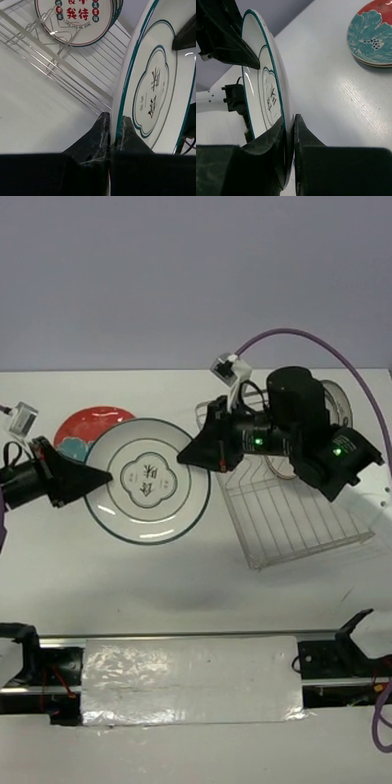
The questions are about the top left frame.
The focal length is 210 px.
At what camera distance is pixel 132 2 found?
31.74 inches

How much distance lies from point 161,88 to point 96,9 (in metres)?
0.380

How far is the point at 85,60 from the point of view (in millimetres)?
611

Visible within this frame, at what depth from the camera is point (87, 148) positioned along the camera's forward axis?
8.7cm

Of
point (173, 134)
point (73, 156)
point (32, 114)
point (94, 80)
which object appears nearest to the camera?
point (73, 156)

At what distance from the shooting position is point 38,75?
1.645ft

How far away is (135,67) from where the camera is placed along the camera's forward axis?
156mm

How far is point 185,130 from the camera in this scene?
1.848 ft

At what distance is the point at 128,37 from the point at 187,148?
0.476m

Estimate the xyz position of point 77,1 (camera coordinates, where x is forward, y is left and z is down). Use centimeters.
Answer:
(52.1, 4.9, -24.0)

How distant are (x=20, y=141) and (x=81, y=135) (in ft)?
0.437

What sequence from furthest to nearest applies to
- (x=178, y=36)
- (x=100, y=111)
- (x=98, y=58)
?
(x=98, y=58) > (x=100, y=111) > (x=178, y=36)

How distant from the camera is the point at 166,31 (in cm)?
18.8

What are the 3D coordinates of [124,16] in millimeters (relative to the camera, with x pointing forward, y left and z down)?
(852, -110, -339)

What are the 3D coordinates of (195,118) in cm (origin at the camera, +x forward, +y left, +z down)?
(54.2, -26.7, 5.7)

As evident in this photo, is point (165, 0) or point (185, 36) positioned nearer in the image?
point (165, 0)

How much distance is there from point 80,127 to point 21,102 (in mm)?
140

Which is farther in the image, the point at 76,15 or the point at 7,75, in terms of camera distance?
the point at 76,15

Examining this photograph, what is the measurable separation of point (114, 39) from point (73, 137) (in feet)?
1.393

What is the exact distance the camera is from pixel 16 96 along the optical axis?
448 mm

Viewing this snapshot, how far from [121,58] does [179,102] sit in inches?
19.14

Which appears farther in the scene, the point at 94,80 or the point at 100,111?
the point at 94,80

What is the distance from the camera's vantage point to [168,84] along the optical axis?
8.99 inches
